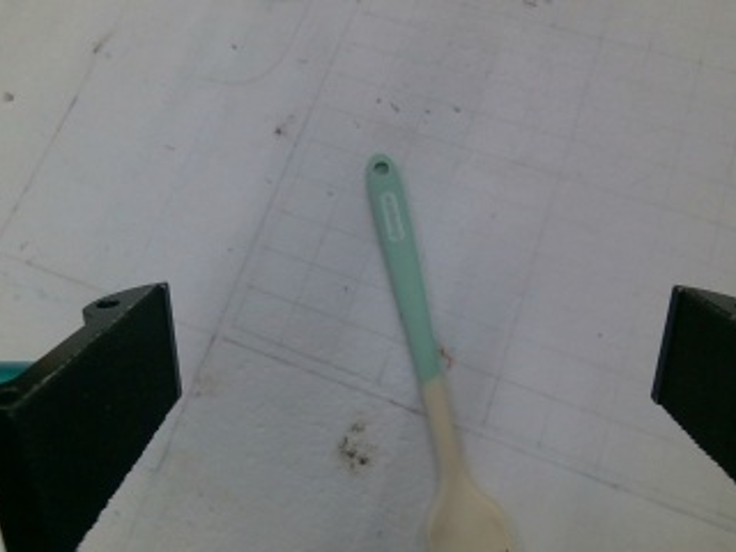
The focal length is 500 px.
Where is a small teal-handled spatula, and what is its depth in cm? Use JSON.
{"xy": [465, 527], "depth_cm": 19.8}
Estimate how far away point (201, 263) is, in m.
0.24
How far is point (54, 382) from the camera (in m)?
0.06
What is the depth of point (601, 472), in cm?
20.1
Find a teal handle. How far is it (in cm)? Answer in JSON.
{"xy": [387, 196], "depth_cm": 23.2}
